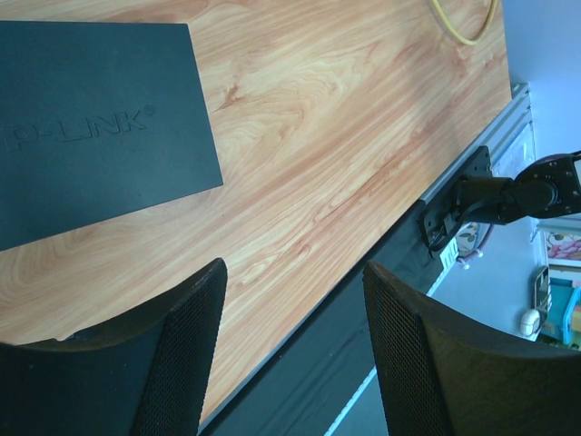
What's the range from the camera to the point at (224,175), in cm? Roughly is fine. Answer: 26 cm.
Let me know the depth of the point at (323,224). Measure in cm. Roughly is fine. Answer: 34 cm.
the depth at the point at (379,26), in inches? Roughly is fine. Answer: 14 in.
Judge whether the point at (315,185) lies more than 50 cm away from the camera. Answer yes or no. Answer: No.
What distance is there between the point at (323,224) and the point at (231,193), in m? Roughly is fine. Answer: 0.10 m.
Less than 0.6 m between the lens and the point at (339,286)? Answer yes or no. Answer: Yes.
